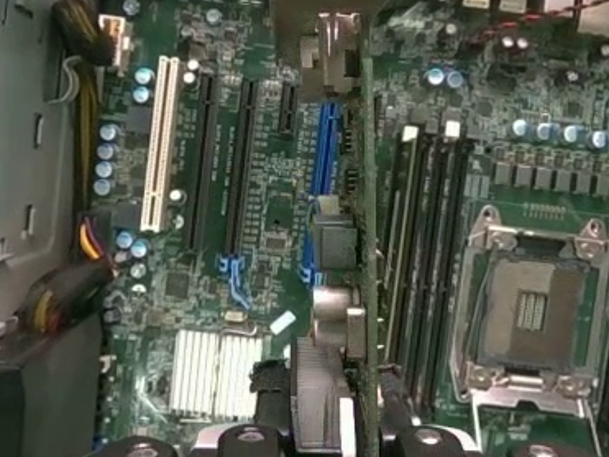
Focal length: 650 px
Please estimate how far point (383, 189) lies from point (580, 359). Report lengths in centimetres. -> 13.5 cm
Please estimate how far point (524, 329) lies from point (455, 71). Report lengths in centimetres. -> 13.6 cm
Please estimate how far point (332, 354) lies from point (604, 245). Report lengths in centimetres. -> 24.2 cm
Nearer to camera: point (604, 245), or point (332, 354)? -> point (332, 354)
